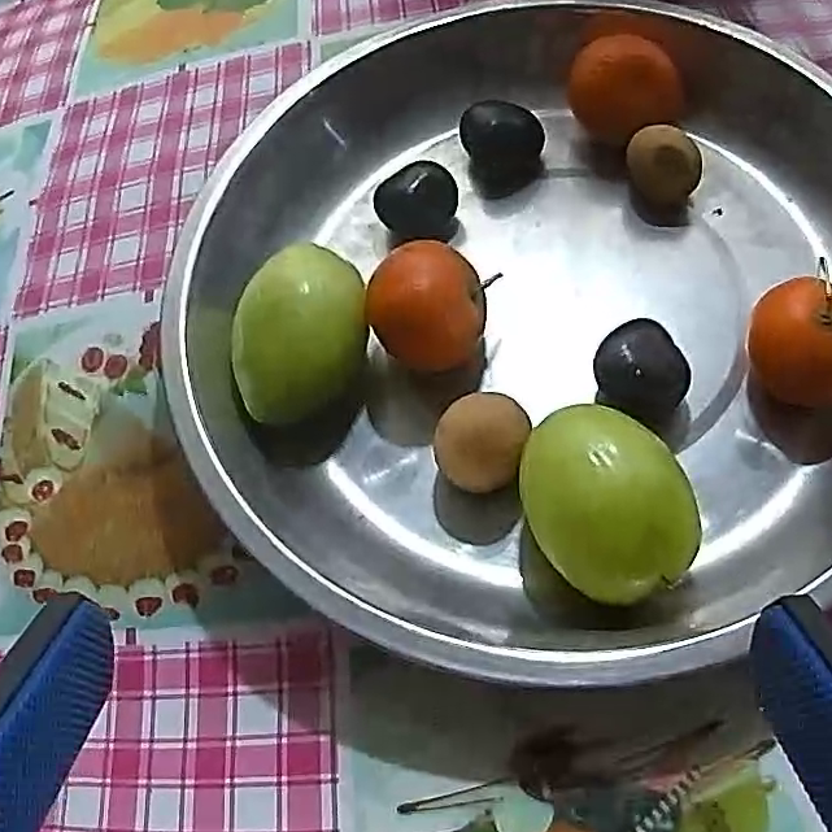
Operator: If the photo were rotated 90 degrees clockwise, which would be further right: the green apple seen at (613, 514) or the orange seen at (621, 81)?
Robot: the orange
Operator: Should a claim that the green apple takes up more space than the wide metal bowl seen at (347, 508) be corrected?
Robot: yes
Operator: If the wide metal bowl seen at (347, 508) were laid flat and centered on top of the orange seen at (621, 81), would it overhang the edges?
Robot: yes
